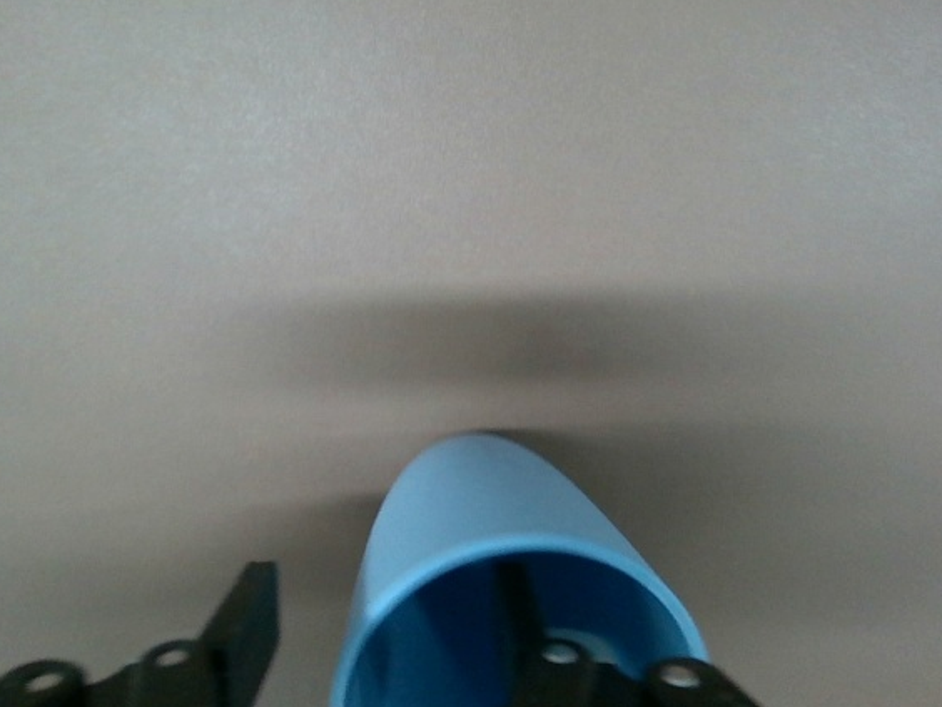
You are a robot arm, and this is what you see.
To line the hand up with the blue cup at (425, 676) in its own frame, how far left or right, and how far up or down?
You'd move 0.4 in to the right and 1.3 in down.

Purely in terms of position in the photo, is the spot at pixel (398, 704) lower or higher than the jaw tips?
In the photo, the spot at pixel (398, 704) appears lower than the jaw tips.

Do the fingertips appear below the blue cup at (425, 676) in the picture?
No.

